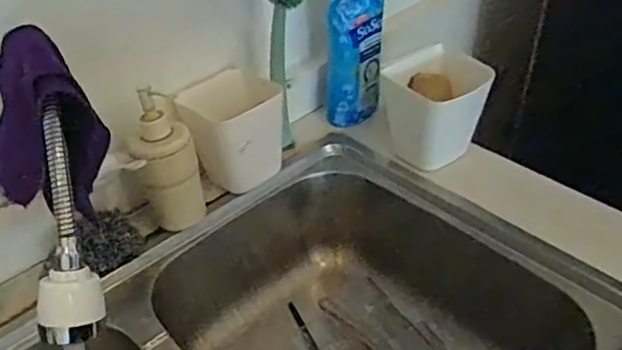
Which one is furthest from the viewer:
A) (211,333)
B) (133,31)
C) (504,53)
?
(504,53)

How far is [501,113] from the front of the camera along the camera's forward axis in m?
1.254

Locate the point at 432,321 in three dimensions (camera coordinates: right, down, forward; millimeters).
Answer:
(159, 197, 829)

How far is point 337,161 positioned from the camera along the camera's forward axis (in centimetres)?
85.3

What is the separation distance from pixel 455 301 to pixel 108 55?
538 millimetres

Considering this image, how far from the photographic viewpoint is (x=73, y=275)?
1.394ft

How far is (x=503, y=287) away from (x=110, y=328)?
458 millimetres

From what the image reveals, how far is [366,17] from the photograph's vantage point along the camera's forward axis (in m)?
0.818

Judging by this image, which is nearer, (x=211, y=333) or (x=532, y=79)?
(x=211, y=333)

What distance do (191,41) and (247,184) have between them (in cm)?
20.7

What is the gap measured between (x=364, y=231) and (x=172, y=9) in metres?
0.402

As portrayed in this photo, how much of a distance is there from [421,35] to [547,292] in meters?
0.624

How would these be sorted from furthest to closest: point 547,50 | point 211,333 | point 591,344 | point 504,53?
point 504,53 > point 547,50 > point 211,333 > point 591,344

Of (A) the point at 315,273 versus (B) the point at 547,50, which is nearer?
(A) the point at 315,273

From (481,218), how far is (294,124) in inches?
11.75

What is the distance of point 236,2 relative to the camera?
2.685 feet

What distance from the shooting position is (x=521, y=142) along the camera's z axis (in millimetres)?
1226

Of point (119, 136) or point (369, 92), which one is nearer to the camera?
point (119, 136)

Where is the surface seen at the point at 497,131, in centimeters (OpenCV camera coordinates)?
(37.3, -8.7, 128.5)

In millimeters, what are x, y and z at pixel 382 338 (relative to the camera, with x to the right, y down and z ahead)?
(86, 204, 761)

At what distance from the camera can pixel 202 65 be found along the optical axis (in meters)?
0.806

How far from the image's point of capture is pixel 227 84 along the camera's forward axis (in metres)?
0.806

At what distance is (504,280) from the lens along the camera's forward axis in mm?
732
